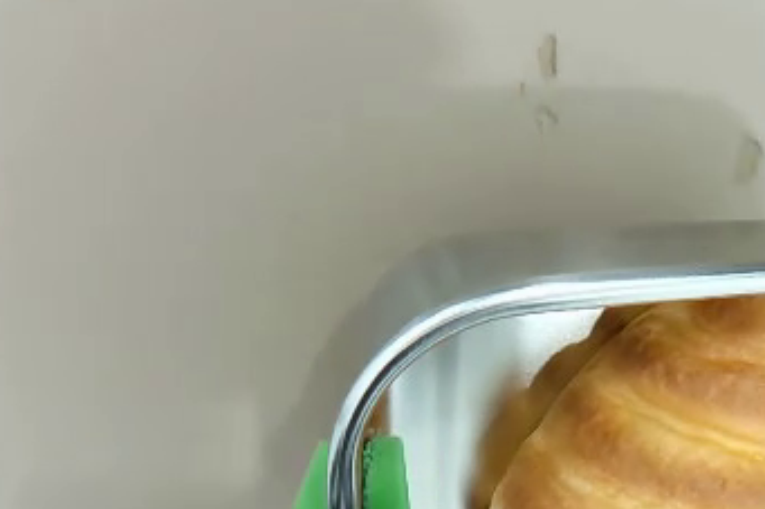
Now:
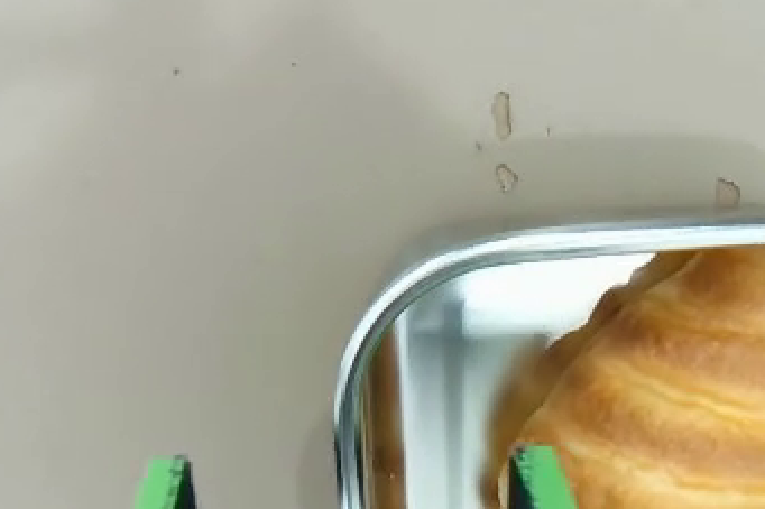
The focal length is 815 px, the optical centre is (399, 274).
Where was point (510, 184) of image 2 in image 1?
[548, 126]
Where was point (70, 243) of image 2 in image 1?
[95, 168]
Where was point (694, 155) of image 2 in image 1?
[724, 112]
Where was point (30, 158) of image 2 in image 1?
[55, 79]
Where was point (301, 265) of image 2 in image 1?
[335, 197]
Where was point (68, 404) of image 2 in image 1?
[85, 330]
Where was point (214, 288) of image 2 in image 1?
[244, 217]
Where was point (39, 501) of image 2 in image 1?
[49, 425]
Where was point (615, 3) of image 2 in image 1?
out of view
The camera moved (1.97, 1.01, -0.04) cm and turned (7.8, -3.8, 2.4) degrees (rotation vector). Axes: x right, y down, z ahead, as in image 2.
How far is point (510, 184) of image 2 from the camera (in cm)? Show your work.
Match in image 1: (548, 126)
Lens distortion: small
Corrected for the turn = (548, 126) rotated by (-7.8, 3.8, -2.4) degrees = (598, 230)
Shift in x = 598 − 510 = 88 px
Pixels from centre = 598 − 399 = 199 px
Depth = (focal length × move right − pixels from centre × move ahead) ÷ shift = (815 × 1.97 − 199 × (-0.04)) ÷ 88 = (1605.55 − (-7.96)) ÷ 88 = 1613.51 ÷ 88 = 18.3 cm
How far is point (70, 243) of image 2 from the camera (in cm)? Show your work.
Match in image 1: (95, 168)
Lens distortion: too large to triangulate
Estimated depth ≈ 17.9 cm
